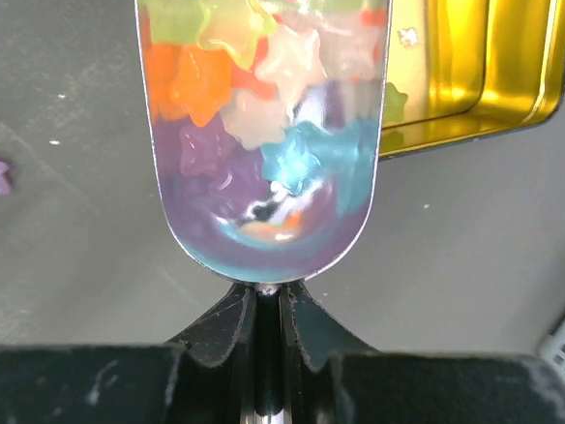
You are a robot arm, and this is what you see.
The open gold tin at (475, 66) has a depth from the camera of 20.3 centimeters.
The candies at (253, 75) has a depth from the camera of 9.9 centimeters.
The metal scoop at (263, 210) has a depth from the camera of 10.8 centimeters.
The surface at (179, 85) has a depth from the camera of 10.1 centimeters.
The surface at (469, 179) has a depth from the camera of 23.9 centimeters.
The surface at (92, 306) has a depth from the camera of 20.2 centimeters.
